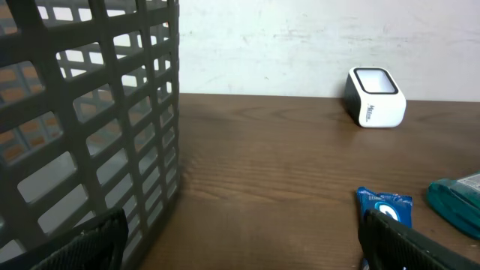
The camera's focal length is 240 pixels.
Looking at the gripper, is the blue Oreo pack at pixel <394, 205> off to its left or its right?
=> Right
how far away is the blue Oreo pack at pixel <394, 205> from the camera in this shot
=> 11.1 inches
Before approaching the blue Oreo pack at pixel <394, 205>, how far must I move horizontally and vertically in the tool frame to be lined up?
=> Right 7.0 inches and down 4.9 inches
